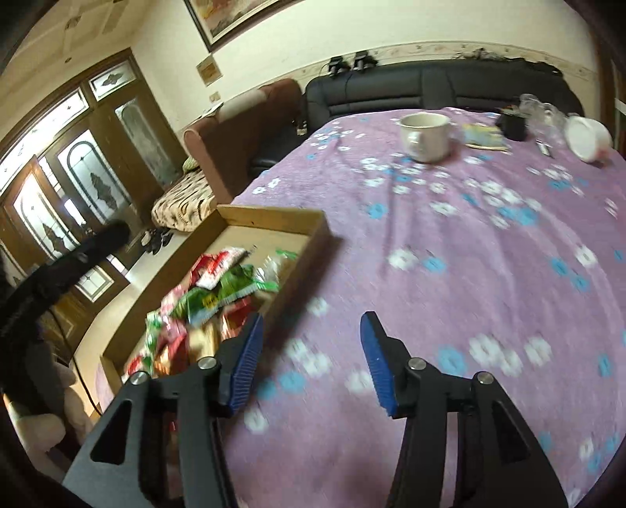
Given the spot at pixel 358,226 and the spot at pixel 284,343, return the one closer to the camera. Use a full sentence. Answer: Checking the spot at pixel 358,226 against the spot at pixel 284,343, the one with less depth is the spot at pixel 284,343.
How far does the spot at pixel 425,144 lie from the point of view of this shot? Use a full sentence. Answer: Along the camera's viewing axis, the spot at pixel 425,144 is 28.8 centimeters out.
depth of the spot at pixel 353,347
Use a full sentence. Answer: The spot at pixel 353,347 appears at a camera distance of 17.8 centimeters.
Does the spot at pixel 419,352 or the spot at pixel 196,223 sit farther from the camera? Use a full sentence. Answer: Given the spot at pixel 419,352 and the spot at pixel 196,223, the farther one from the lens is the spot at pixel 196,223.
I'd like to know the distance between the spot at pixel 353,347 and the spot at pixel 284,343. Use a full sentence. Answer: The straight-line distance between the spot at pixel 353,347 and the spot at pixel 284,343 is 6.1 centimeters.
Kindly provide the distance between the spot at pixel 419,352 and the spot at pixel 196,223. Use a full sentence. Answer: Between the spot at pixel 419,352 and the spot at pixel 196,223, the distance is 190.8 centimeters.
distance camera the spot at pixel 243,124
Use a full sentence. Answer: Looking through the camera, the spot at pixel 243,124 is about 122.9 centimeters away.
